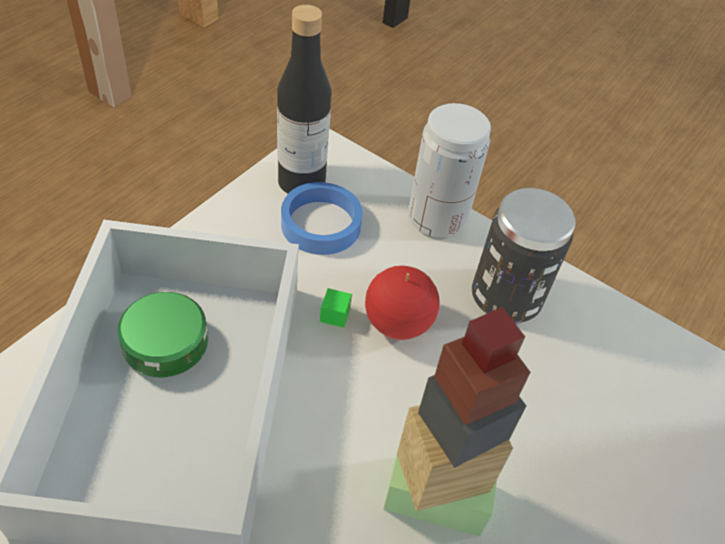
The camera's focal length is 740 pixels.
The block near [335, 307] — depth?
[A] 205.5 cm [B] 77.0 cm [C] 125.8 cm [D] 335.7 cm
B

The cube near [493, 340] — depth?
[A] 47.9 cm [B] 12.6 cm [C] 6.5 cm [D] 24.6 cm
A

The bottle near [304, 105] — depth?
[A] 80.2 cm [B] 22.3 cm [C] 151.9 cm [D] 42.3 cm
A

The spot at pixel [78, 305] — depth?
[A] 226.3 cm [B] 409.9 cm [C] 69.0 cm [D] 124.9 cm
C

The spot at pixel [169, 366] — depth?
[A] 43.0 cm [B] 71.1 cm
B

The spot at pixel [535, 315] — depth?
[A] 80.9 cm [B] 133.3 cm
A

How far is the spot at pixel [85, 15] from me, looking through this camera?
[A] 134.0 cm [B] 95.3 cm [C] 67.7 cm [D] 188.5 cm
D

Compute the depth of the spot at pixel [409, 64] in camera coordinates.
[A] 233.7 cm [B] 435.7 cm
A

